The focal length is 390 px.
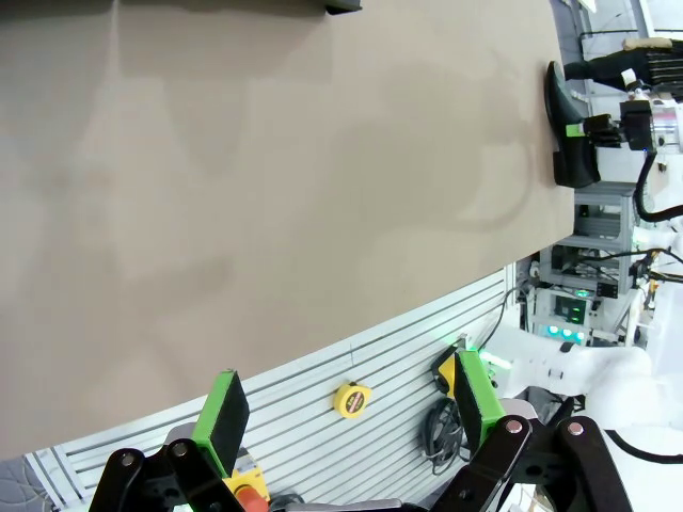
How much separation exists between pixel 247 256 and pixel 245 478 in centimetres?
33.9

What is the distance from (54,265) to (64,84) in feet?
0.481

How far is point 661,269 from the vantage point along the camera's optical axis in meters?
2.384

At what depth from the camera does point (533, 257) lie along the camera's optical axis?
2.714 meters

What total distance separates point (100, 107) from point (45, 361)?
21.6 cm

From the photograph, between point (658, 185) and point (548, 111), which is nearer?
point (548, 111)

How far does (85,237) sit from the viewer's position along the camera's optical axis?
0.265 meters

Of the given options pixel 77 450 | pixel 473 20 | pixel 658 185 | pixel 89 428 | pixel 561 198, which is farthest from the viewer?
pixel 658 185

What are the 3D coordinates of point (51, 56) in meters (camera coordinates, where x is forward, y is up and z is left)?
(0.217, 0.168, 0.237)

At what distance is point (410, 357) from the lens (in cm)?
72.9

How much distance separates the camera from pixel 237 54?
0.317 metres

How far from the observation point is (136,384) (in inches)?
11.96

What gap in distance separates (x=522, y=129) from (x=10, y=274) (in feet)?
2.488

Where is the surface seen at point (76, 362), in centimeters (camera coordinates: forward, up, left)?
(26.8, -8.5, 22.8)

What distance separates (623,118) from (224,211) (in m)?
0.686

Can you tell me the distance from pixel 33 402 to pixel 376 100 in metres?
0.471

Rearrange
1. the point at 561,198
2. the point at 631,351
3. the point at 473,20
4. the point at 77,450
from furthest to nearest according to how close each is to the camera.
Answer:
the point at 561,198, the point at 631,351, the point at 473,20, the point at 77,450

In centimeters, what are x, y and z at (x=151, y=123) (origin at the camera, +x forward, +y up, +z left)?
(28.4, 11.7, 16.1)

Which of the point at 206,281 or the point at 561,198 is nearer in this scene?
the point at 206,281

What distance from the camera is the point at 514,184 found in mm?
629

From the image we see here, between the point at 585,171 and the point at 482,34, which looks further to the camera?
the point at 585,171

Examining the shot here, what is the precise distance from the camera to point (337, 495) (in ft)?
2.212

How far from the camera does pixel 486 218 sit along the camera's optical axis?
584 millimetres
